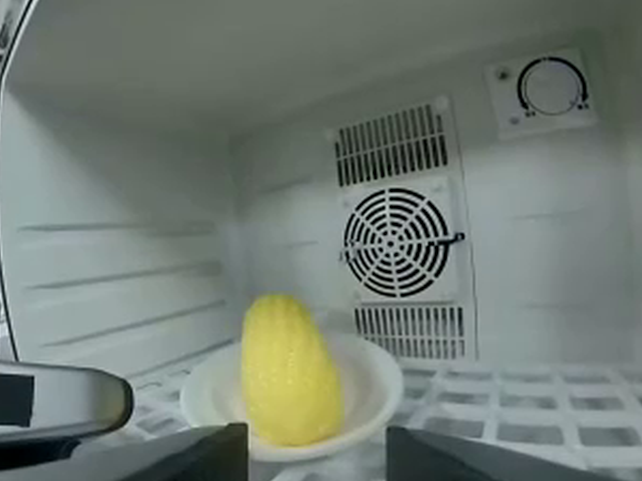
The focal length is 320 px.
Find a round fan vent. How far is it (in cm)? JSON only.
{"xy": [401, 240], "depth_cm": 23.5}
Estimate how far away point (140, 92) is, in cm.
21.2
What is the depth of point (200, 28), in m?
0.161
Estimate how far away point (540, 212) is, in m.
0.186
